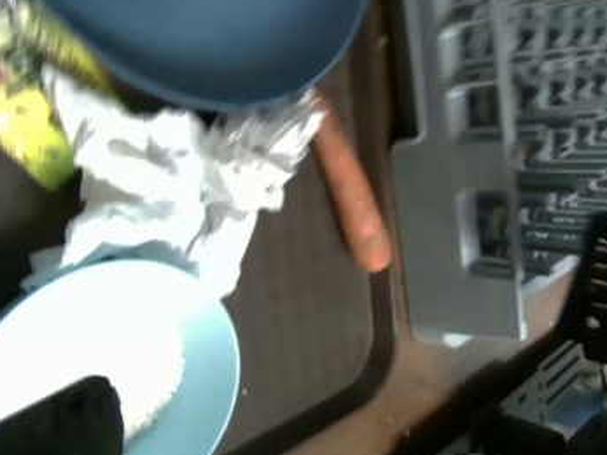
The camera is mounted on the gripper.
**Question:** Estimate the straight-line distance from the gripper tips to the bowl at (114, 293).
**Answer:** 22.2cm.

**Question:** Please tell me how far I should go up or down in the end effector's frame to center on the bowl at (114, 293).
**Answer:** 8.5cm down.

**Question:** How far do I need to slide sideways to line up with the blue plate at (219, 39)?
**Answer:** 9.3cm left.

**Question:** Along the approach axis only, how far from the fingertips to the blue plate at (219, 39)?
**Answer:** 25.7cm.

